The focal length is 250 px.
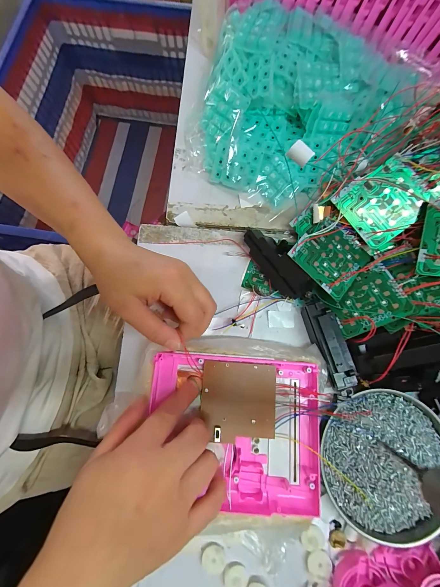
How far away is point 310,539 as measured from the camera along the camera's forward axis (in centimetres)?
25.1

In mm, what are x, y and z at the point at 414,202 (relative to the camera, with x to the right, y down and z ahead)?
(199, -92, 255)

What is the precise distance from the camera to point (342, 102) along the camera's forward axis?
299mm

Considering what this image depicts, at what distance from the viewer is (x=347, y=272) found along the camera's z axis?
0.896ft

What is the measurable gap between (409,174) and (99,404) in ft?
1.513

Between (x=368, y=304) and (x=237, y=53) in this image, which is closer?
(x=368, y=304)

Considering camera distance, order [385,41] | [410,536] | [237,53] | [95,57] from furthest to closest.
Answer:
[95,57]
[385,41]
[237,53]
[410,536]

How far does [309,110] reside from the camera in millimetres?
317

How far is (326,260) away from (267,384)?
145mm

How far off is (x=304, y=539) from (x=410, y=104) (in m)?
0.489

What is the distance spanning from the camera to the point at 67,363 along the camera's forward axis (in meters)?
0.324

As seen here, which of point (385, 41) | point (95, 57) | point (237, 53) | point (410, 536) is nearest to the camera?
point (410, 536)

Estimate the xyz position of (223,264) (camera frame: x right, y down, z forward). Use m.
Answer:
(0.004, -0.036, 0.315)

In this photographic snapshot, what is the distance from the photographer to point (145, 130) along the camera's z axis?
1.187 m

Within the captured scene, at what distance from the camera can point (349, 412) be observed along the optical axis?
266mm

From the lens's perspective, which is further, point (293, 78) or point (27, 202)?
point (293, 78)

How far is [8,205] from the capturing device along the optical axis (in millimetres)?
535

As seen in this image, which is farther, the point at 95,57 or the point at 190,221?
the point at 95,57

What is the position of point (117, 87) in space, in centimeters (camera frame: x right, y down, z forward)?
(-41.9, -84.4, 102.4)

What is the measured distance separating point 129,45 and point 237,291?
1.096 m

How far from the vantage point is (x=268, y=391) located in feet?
0.818

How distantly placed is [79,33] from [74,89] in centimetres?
17.1

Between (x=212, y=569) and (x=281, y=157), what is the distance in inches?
17.85
